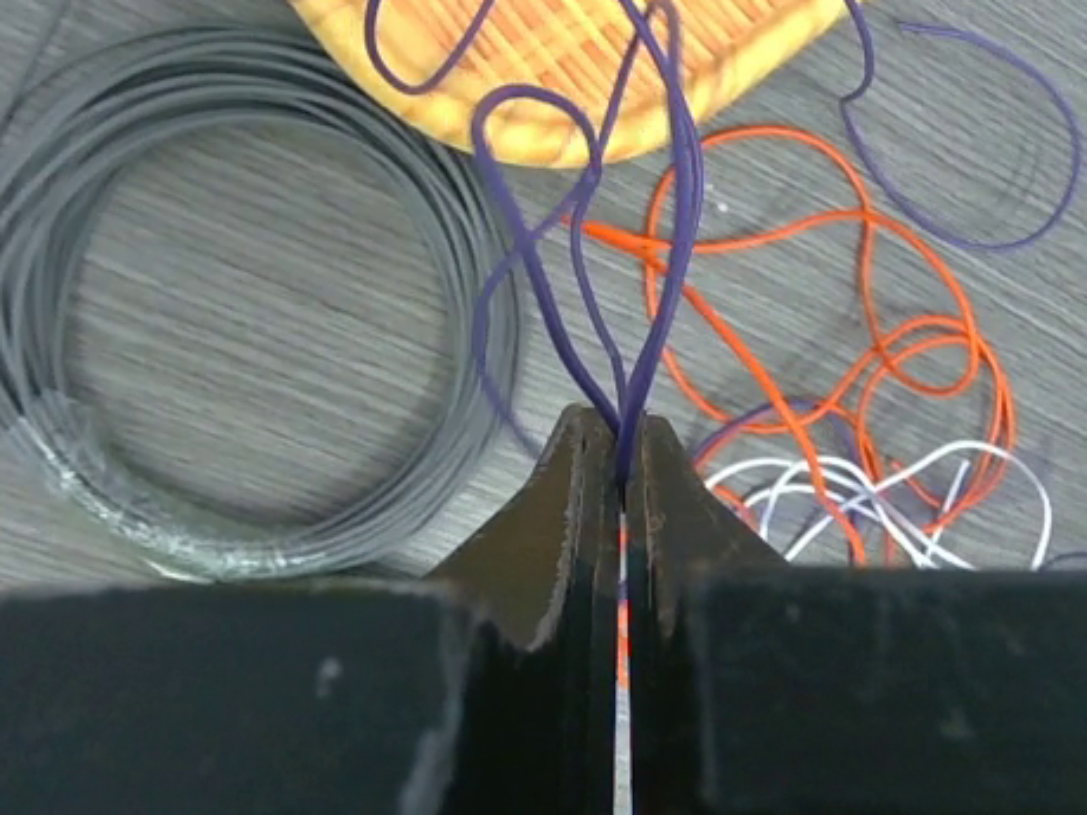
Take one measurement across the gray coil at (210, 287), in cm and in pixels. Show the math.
Actual span ≈ 11.9 cm
Edge pixels: (15, 139), (464, 481)
Span in pixels = √((464 − 15)² + (481 − 139)²) = 564 px
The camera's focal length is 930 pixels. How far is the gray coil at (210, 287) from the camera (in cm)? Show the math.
Depth = focal length × actual span ÷ span in pixels = 930 × 11.9 ÷ 564 = 19.6 cm
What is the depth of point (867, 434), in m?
0.26
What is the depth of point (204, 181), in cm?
20.6
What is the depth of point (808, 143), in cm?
24.8
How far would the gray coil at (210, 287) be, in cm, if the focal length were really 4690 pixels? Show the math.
Depth = focal length × actual span ÷ span in pixels = 4690 × 11.9 ÷ 564 = 99.0 cm
